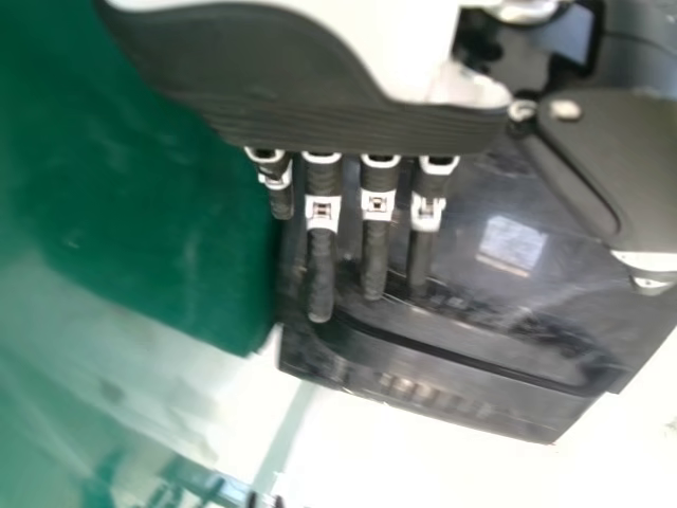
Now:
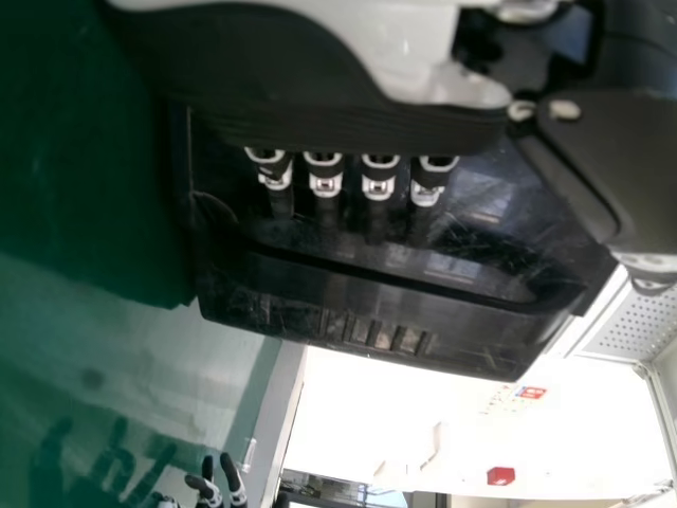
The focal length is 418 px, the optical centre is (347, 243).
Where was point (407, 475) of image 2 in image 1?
out of view
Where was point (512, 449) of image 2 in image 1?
out of view
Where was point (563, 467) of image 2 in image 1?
out of view
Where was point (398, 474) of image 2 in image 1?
out of view
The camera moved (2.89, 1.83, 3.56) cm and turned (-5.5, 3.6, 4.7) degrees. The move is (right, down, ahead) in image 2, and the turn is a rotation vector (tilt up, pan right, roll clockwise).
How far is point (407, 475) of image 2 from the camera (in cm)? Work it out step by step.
Same point in image 1: out of view, so can't triangulate
Depth by eye ≈ 103.4 cm
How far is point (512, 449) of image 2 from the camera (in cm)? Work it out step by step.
Same point in image 1: out of view, so can't triangulate
Depth by eye ≈ 99.4 cm
